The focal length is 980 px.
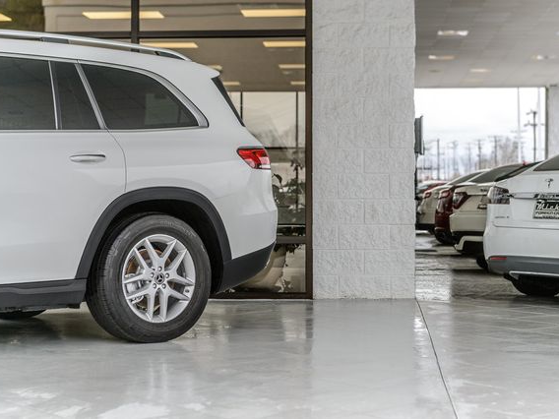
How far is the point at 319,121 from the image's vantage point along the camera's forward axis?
9060mm

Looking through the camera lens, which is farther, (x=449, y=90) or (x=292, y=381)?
(x=449, y=90)

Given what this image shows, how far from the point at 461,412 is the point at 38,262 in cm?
272

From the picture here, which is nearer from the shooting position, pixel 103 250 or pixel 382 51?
pixel 103 250

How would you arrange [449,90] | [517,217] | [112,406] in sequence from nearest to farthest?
[112,406] < [517,217] < [449,90]

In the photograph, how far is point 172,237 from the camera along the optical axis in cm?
629

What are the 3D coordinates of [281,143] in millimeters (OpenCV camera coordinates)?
(23, -612, 9000)

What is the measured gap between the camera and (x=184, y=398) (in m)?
4.69

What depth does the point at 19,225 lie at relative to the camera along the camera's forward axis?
5718 mm

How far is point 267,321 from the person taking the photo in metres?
7.55

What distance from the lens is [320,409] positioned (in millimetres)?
4464

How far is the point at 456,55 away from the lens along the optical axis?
28121mm

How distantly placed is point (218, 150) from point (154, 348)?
53.5 inches

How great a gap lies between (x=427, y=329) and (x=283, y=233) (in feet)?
7.60

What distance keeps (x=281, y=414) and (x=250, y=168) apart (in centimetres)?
253

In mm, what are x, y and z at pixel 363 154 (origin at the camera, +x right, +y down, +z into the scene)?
(779, -506, 9034)

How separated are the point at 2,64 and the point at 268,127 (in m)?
3.37

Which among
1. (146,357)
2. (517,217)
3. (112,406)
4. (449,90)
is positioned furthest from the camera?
(449,90)

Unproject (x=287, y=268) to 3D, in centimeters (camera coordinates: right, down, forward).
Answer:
(8, 55, 909)

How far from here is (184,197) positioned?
20.7 feet

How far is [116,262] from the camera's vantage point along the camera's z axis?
6.06 m

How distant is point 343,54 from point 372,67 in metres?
0.29
